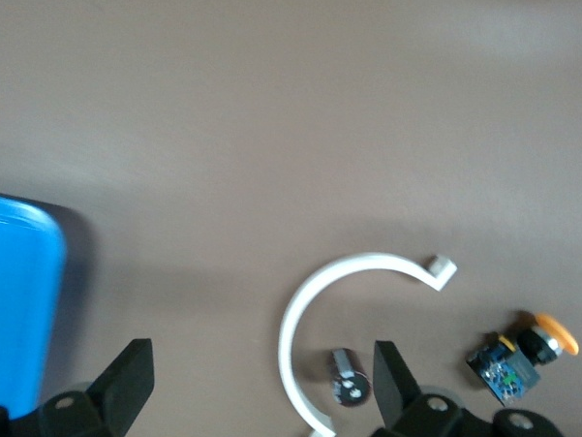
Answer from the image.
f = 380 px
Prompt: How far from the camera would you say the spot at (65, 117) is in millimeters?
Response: 319 millimetres

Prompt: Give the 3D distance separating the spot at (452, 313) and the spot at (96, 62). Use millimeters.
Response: 378 millimetres

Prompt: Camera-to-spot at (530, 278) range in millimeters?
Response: 330 millimetres

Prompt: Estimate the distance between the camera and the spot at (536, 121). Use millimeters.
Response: 326 millimetres

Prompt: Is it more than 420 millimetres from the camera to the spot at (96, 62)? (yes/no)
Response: No

